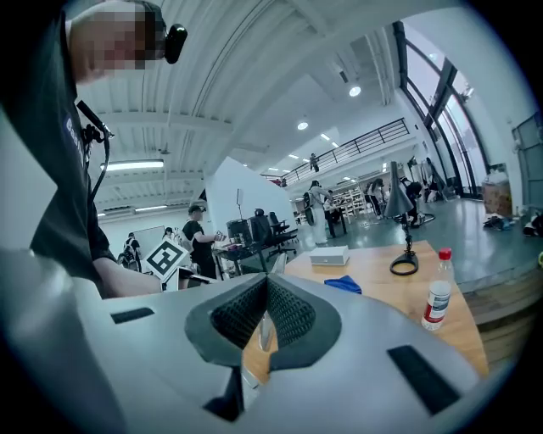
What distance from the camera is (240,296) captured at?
2.87 inches

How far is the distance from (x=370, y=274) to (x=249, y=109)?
2222mm

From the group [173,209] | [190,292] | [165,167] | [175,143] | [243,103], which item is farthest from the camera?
[173,209]

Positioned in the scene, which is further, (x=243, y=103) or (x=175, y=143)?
(x=175, y=143)

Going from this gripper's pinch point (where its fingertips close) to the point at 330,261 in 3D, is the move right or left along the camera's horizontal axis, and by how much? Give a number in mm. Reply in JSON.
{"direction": "right", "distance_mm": 406}

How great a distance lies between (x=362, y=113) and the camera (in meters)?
3.76

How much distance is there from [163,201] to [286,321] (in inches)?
207.56

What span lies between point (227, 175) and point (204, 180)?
2.334 ft

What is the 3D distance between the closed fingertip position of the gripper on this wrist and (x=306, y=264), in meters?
0.92

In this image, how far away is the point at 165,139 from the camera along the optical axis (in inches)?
67.26

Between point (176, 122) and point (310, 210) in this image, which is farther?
point (310, 210)

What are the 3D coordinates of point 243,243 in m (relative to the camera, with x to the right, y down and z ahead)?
(-0.479, 0.548, 2.224)

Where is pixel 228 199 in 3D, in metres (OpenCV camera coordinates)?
(-1.177, -0.388, 3.542)

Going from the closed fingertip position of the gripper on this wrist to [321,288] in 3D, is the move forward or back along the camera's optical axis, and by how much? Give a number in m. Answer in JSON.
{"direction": "back", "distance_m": 0.028}

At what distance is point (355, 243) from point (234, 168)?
3.82 metres

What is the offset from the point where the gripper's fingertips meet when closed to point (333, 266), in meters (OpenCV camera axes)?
(0.418, 0.291, 0.629)

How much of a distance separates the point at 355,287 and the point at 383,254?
39.4 centimetres

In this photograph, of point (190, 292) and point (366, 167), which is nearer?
point (190, 292)

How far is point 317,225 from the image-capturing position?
109.31 inches

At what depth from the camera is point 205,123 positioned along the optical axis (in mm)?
1637

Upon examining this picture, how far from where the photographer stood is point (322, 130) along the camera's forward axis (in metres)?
4.38

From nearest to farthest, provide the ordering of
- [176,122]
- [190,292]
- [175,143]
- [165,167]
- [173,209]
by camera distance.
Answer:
1. [190,292]
2. [176,122]
3. [175,143]
4. [165,167]
5. [173,209]

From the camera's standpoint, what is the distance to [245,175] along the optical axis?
410.1cm

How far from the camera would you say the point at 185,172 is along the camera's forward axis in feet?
9.91

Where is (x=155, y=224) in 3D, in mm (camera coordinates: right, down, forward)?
(-3956, 385, 3552)

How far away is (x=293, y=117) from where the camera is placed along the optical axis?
348.5 centimetres

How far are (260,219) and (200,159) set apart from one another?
2.04 metres
